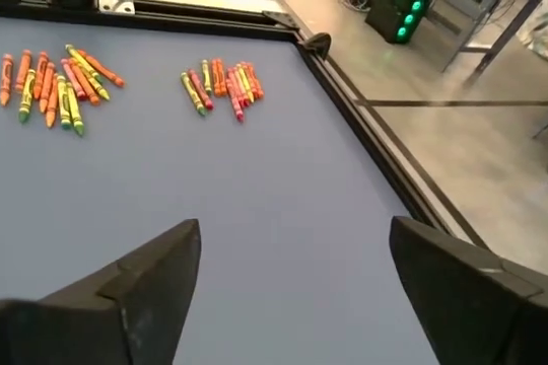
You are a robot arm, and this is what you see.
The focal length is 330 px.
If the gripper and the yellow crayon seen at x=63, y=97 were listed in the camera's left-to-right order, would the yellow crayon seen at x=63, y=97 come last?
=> no
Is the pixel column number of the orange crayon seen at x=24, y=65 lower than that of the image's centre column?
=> yes
